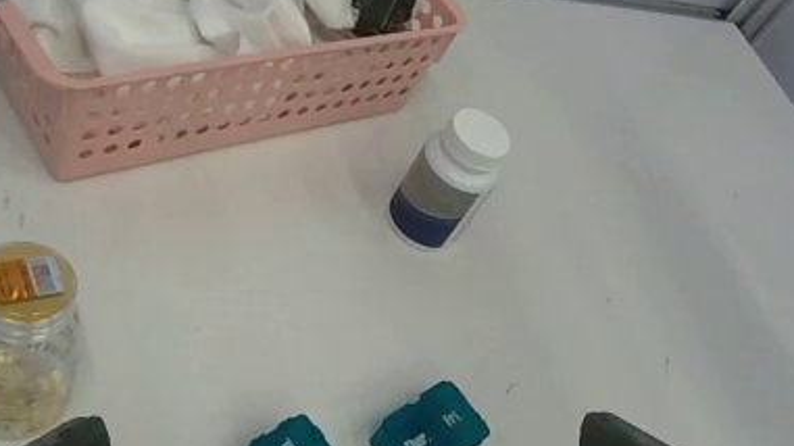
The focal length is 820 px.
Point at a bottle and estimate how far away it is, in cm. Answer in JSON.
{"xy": [449, 182], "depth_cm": 48.4}
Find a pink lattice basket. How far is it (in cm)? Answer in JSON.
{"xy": [92, 124], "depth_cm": 42.7}
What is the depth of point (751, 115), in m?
0.795
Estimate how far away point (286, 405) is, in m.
0.436
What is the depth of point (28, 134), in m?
0.466
